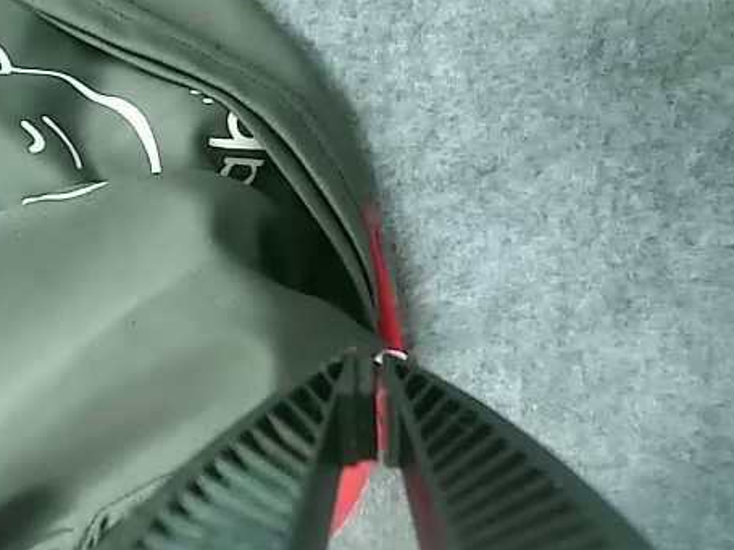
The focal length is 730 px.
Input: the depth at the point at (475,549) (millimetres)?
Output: 85 millimeters
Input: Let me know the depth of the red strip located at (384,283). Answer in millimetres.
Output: 249 millimeters
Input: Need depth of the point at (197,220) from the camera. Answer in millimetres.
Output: 193 millimeters
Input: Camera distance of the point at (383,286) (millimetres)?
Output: 249 millimeters
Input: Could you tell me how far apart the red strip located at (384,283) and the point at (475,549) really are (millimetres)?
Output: 167 millimeters
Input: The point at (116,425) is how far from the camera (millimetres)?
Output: 191 millimeters
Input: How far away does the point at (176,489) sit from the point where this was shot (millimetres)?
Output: 96 millimeters
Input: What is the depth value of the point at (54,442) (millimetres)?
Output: 190 millimeters
